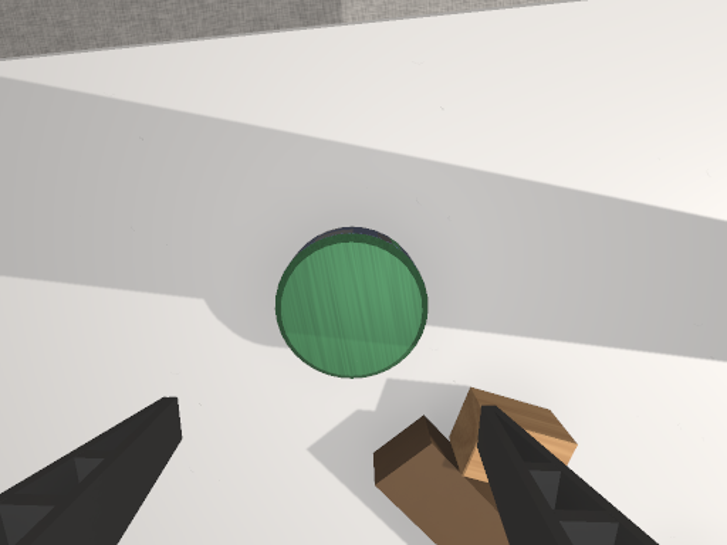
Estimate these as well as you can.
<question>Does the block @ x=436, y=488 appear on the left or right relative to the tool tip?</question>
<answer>Right.</answer>
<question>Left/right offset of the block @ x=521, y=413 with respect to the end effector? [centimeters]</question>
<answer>Right by 10.7cm.</answer>
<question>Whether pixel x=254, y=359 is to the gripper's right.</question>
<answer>No.</answer>
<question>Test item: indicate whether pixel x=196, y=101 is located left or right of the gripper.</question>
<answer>Left.</answer>
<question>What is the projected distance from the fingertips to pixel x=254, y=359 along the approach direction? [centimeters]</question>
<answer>14.3cm.</answer>
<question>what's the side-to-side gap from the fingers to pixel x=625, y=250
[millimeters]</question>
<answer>Right by 168mm.</answer>
